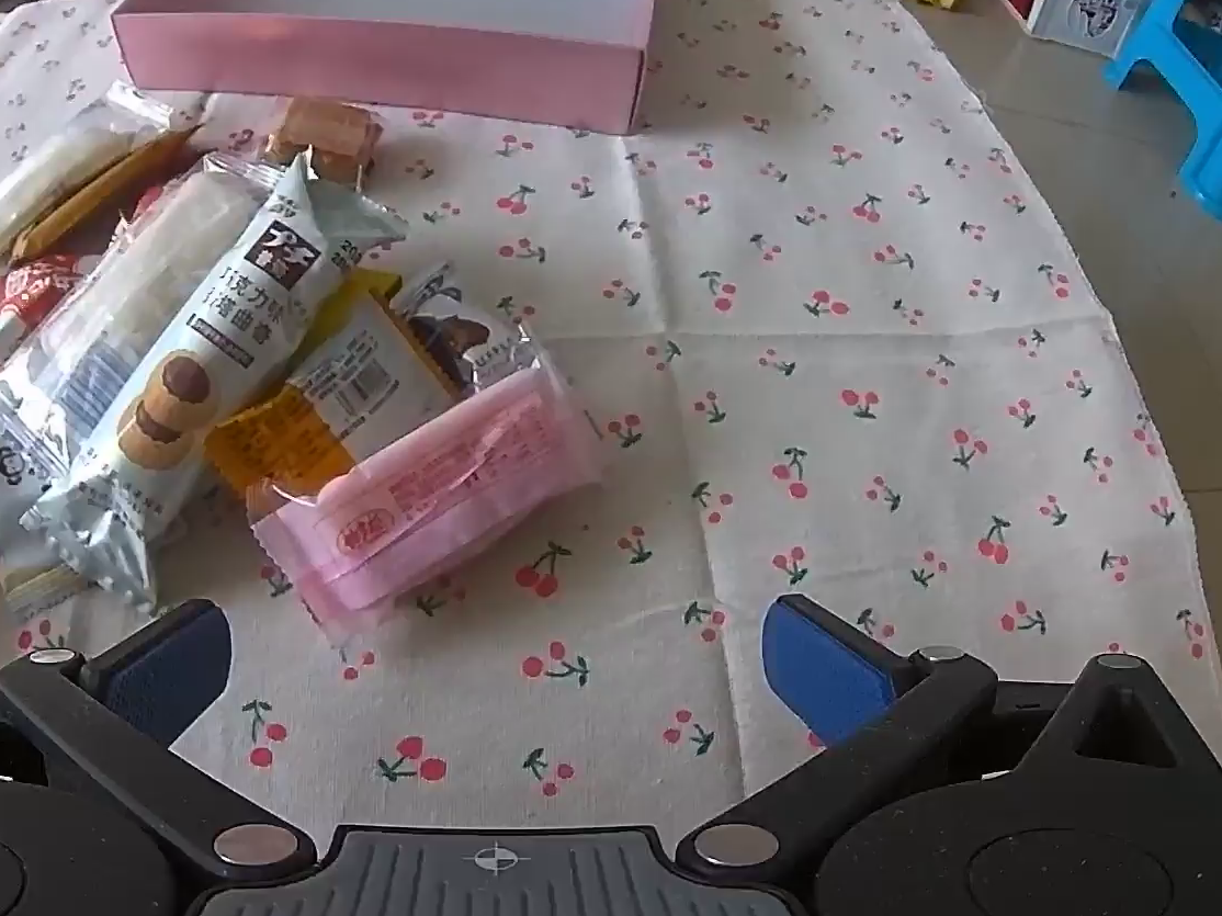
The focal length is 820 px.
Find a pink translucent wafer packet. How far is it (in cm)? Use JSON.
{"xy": [438, 495], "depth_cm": 21.5}
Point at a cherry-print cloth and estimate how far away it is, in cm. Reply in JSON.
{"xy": [839, 351], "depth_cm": 27.7}
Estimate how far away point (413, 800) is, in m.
0.195
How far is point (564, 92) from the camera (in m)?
0.334
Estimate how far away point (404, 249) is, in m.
0.306
